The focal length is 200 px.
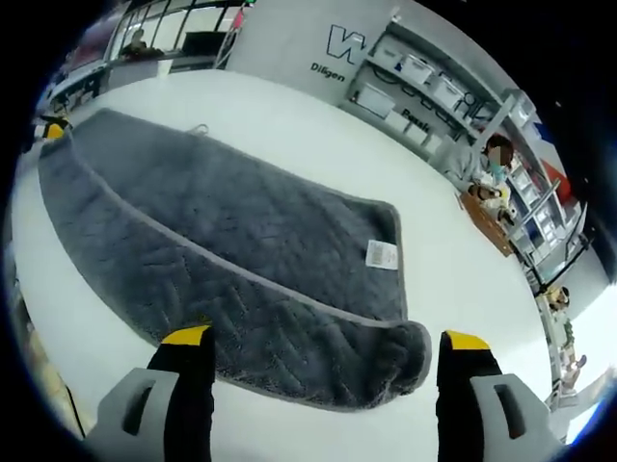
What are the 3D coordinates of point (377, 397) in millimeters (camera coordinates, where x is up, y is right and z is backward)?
(-120, 44, -114)

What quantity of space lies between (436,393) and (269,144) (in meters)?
0.428

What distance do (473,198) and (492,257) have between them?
0.365 meters

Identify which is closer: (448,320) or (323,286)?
(323,286)

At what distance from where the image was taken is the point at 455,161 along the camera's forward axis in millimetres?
1072

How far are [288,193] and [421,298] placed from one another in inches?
8.42

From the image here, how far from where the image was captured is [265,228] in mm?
192

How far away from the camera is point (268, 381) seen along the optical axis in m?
0.108

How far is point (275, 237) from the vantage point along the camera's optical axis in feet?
0.625

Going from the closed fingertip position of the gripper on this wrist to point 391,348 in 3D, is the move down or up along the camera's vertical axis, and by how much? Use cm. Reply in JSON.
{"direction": "down", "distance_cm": 3.2}

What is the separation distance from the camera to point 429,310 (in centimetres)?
22.1

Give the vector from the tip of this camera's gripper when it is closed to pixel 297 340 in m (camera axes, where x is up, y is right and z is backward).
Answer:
(-0.020, -0.027, -0.009)

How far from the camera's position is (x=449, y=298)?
0.257 metres

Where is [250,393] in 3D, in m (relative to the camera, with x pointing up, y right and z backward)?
(-0.103, -0.045, -0.101)

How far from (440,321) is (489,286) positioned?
0.310 metres

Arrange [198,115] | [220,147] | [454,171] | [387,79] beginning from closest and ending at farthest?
[220,147] < [198,115] < [454,171] < [387,79]

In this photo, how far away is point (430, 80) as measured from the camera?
1.372m

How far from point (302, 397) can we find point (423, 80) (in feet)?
7.463

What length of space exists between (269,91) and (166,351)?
0.847 meters

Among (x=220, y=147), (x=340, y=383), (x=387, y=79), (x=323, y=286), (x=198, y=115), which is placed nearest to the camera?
(x=340, y=383)

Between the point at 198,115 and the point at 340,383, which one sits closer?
the point at 340,383

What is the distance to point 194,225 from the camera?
0.517 feet

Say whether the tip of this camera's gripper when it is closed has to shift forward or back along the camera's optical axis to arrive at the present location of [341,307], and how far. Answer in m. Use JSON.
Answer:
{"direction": "forward", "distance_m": 0.044}

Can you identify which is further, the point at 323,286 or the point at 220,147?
the point at 220,147

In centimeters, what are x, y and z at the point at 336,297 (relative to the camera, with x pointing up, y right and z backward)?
(-5.3, 1.7, -17.6)

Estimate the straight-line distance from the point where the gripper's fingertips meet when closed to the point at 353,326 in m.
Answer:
0.045

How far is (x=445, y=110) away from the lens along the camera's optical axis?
1470mm
